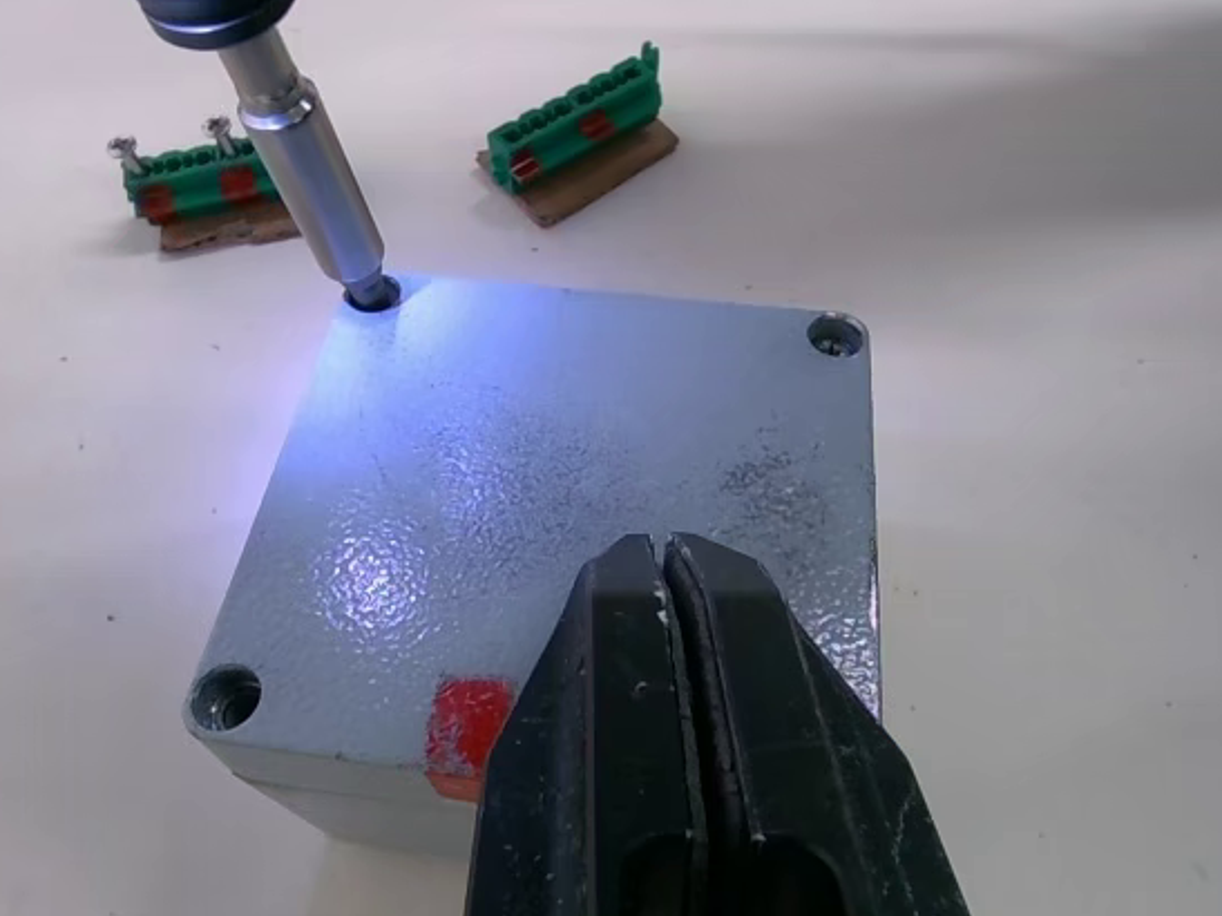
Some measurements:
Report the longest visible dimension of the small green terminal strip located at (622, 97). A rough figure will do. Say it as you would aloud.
four centimetres
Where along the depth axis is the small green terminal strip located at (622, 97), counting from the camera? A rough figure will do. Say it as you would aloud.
twenty centimetres
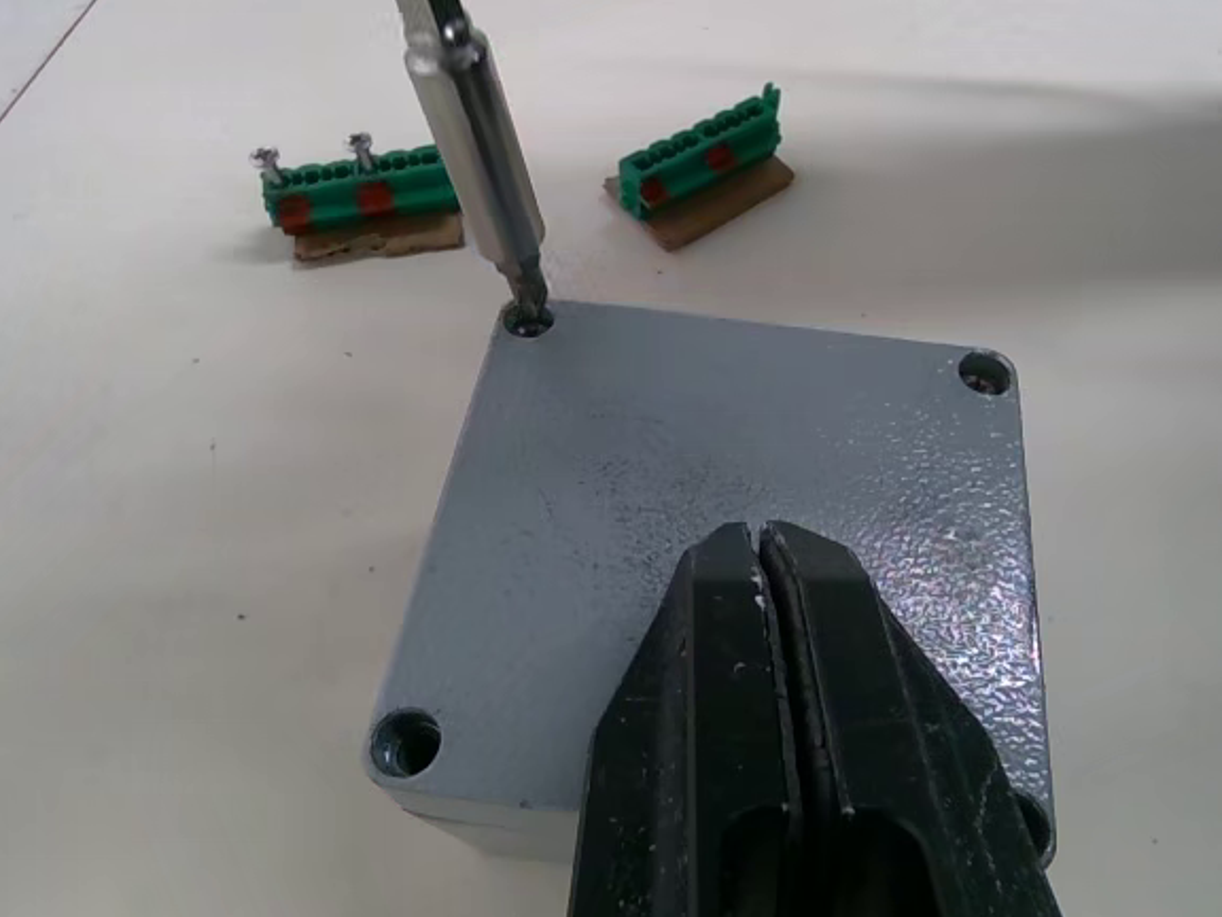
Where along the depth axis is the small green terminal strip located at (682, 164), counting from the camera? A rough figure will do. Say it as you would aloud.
twenty centimetres
